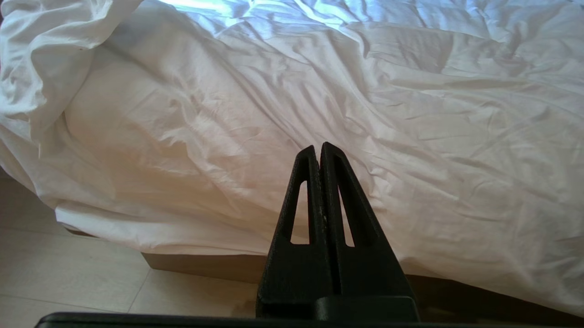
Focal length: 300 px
Of the pale floor at pixel <69, 273> and point <317, 74>, the shallower in depth is point <317, 74>.
The camera depth at point <351, 17> is 0.711 m.
The range from the camera to point <339, 103> is 0.431 m.
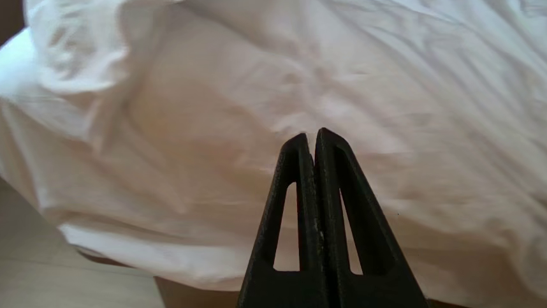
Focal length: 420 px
Of point <122, 249> and point <481, 133>, the shallower in depth is point <481, 133>.
The camera depth at point <300, 1> is 0.453 m.
The range from the camera to point <215, 110> is 0.418 m.
